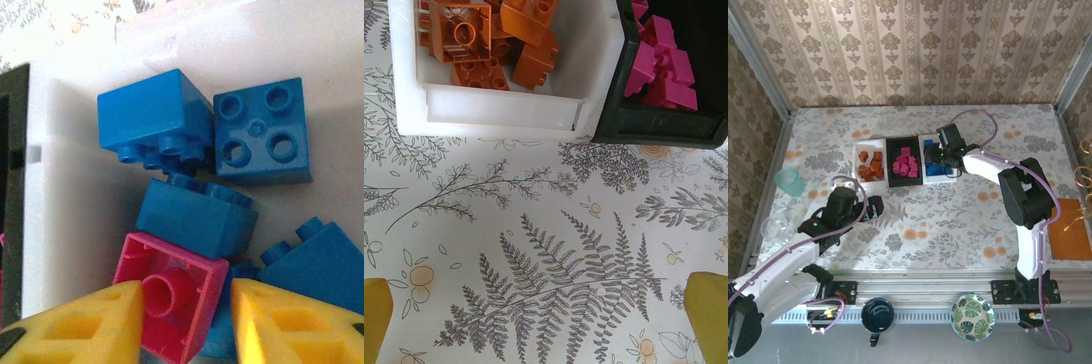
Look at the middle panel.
<question>How far is the fingertip position from the orange tray near [499, 107]?</question>
<answer>105 mm</answer>
